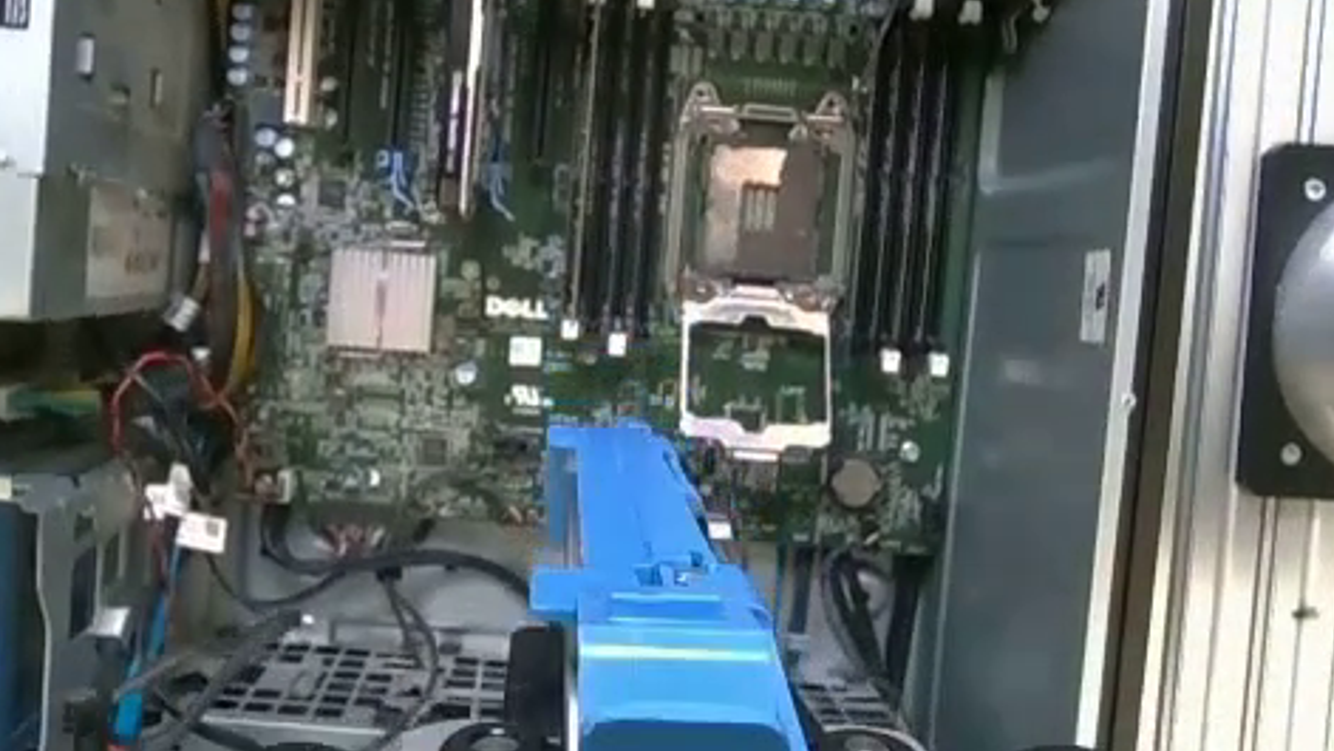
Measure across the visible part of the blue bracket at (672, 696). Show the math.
True span: about 2.1 cm
Edges: (578, 713), (787, 676)
Span in pixels = sqrt((787 - 578)^2 + (713 - 676)^2) = 212 px
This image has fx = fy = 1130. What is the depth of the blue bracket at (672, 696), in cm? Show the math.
Depth = focal length * true span / span in pixels = 1130 * 2.1 / 212 = 11.2 cm
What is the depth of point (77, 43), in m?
0.353
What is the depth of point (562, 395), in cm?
49.0
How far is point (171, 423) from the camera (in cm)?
43.6
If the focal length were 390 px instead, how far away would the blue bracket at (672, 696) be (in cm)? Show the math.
Depth = focal length * true span / span in pixels = 390 * 2.1 / 212 = 3.9 cm
